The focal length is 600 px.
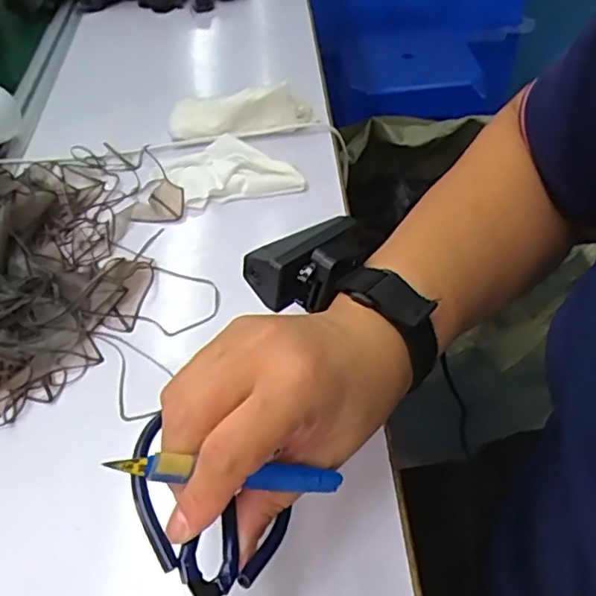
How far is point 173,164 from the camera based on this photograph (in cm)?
53.1

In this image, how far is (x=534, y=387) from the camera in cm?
71.3

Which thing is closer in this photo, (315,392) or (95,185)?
(315,392)

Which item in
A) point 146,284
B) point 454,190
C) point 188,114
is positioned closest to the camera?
point 454,190

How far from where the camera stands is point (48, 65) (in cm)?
72.6

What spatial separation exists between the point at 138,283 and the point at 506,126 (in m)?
0.275

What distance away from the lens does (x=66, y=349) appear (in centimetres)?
40.1

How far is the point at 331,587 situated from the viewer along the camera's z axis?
310mm

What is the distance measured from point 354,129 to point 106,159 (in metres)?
0.509

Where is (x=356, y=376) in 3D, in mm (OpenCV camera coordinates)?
(25, 34, 258)

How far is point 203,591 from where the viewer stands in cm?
23.3

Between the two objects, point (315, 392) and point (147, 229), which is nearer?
point (315, 392)

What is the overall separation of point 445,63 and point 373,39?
16.7 cm

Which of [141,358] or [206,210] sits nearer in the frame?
[141,358]

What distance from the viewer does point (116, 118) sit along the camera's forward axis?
958 mm

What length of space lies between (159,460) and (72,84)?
0.702 meters

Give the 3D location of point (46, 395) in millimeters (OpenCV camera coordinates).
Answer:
(-162, 63, 385)

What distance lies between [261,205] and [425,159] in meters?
0.477

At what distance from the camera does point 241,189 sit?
50.2 cm

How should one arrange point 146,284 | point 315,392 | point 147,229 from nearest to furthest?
1. point 315,392
2. point 146,284
3. point 147,229

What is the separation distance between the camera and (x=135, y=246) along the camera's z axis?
18.48 inches

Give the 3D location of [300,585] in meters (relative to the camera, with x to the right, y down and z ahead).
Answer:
(0.001, 0.148, 0.307)

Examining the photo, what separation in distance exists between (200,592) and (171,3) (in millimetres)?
732
